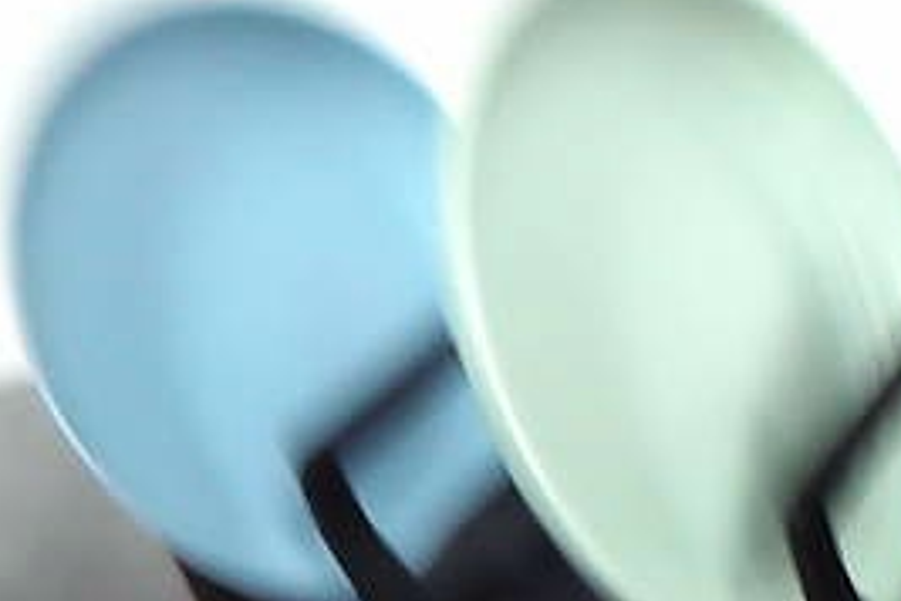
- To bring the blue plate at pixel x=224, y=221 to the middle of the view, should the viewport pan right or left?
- Left.
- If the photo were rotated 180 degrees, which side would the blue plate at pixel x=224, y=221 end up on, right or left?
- Right.
